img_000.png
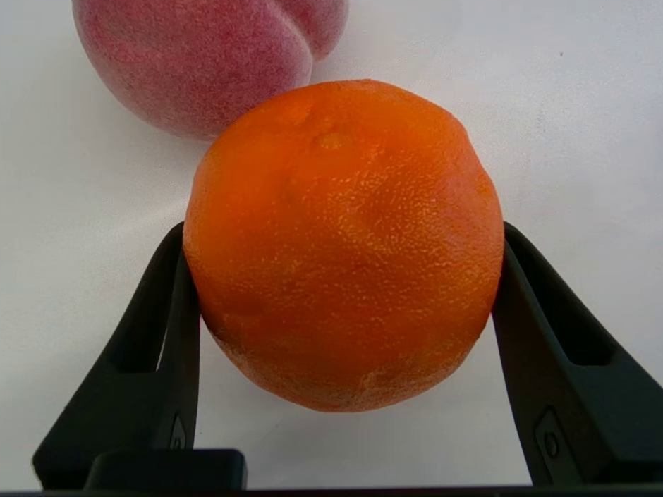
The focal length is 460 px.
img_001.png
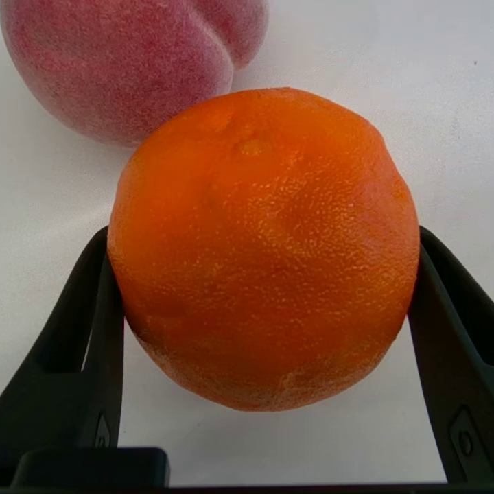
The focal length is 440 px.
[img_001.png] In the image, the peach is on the left.
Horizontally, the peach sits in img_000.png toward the left.
